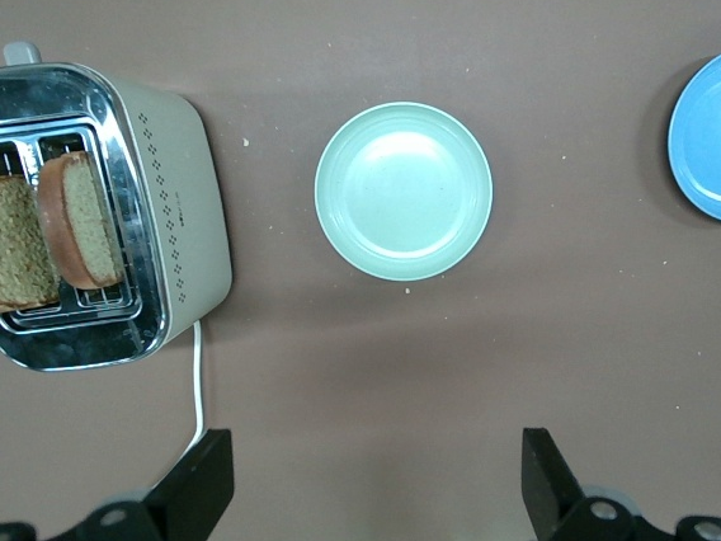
<question>In the end effector frame, what up/down move lines me up with the toaster (centimetres)?</question>
<answer>7.5 up</answer>
<question>How far ahead of the fingertips, along the approach axis, is the pale green plate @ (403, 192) (centimetres)? Number only.</question>
<answer>41.2</answer>
<question>The pale green plate sideways from the fingers: how far (centimetres)?</question>
<answer>0.1 to the right</answer>
<question>If we only count the gripper's forward direction, how far is the toaster from the fingertips (centimetres)? Number only.</question>
<answer>29.3</answer>
